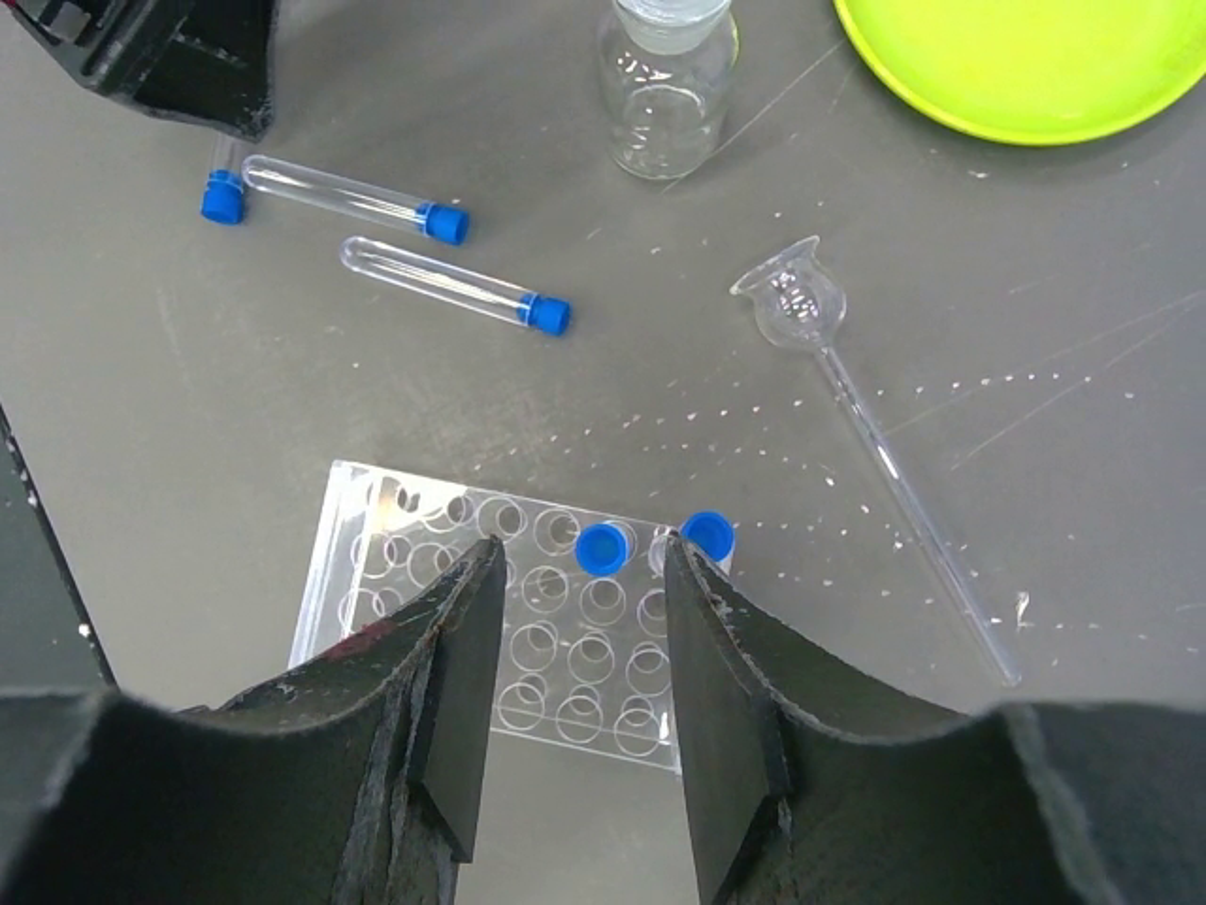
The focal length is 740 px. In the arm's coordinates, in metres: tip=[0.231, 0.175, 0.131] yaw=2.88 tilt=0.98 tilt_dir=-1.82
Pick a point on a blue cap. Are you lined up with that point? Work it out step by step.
Blue cap: pixel (600, 547)
Going straight down, the gripper lands at: (587, 555)
Offset right in the image ≈ 0.004 m
Offset up in the image ≈ 0.002 m
Image right, in the arm's axes = (cos(yaw), sin(yaw)) = (cos(2.88), sin(2.88)) = (-0.966, 0.259)
Image up, in the arm's axes = (-sin(yaw), cos(yaw)) = (-0.259, -0.966)
Move = offset right · image right + offset up · image up = 0.004 · (-0.966, 0.259) + 0.002 · (-0.259, -0.966) = (-0.004, -0.001) m
New position = tip + move = (0.231, 0.175) + (-0.004, -0.001) = (0.227, 0.174) m
Distance to move = √((-0.004)² + (-0.001)²) = 0.004 m
Lined up (within 0.02 m)? 0.004 < 0.02, so yes
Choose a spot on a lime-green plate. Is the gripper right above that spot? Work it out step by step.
Lime-green plate: pixel (1007, 70)
Going straight down, the gripper lands at: (587, 555)
Offset right in the image ≈ 0.154 m
Offset up in the image ≈ 0.178 m
Image right, in the arm's axes = (cos(yaw), sin(yaw)) = (cos(2.88), sin(2.88)) = (-0.966, 0.259)
Image up, in the arm's axes = (-sin(yaw), cos(yaw)) = (-0.259, -0.966)
Move = offset right · image right + offset up · image up = 0.154 · (-0.966, 0.259) + 0.178 · (-0.259, -0.966) = (-0.195, -0.132) m
New position = tip + move = (0.231, 0.175) + (-0.195, -0.132) = (0.036, 0.043) m
Distance to move = √((-0.195)² + (-0.132)²) = 0.235 m
Lined up (within 0.02 m)? 0.235 ≥ 0.02, so no
